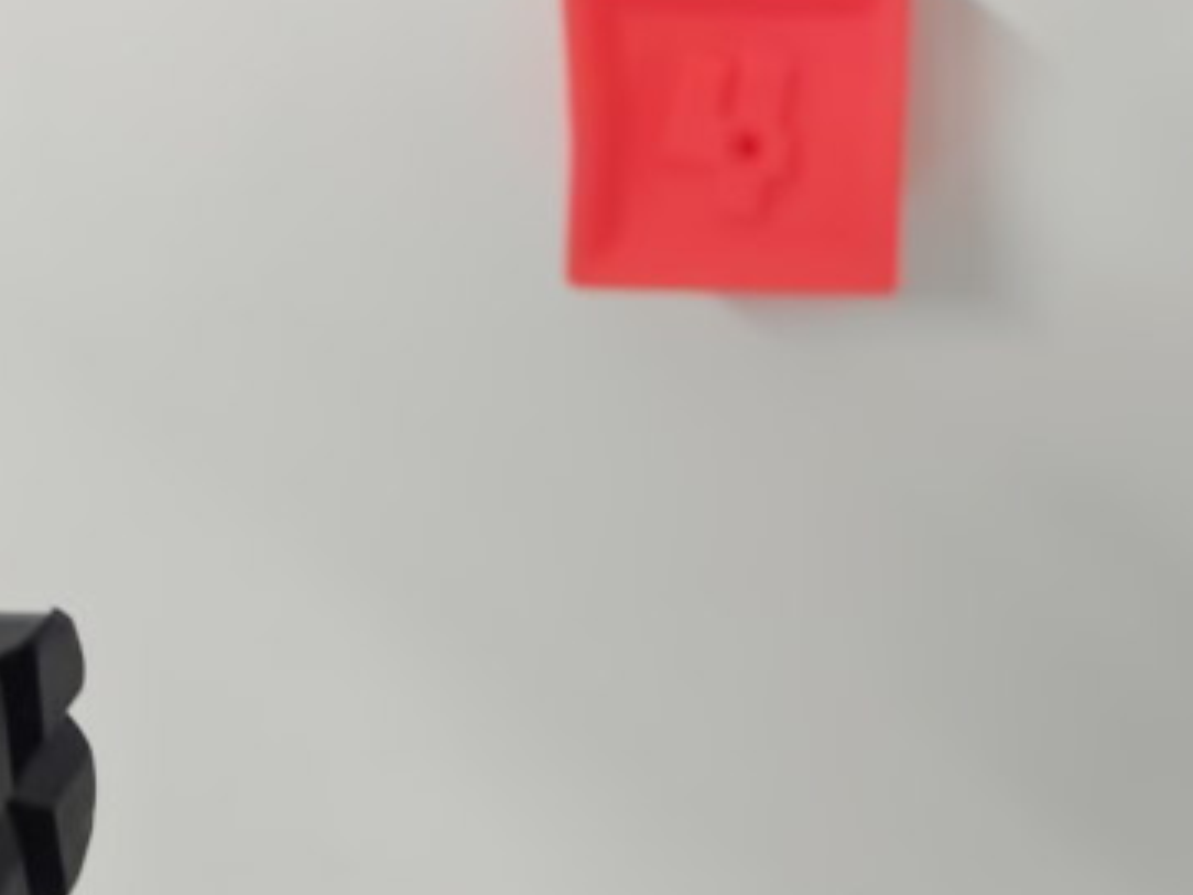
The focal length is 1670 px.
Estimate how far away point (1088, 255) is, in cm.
31.6
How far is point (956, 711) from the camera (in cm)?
34.3
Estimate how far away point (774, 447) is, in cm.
32.6
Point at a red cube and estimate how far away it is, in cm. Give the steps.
Pixel: (738, 57)
Edge pixels: (574, 103), (904, 116)
Apparent size = √((904 − 574)² + (116 − 103)²) = 330 px
Actual size ≈ 5.2 cm
Depth = focal length × actual size / apparent size = 1670 × 5.2 / 330 = 26.3 cm
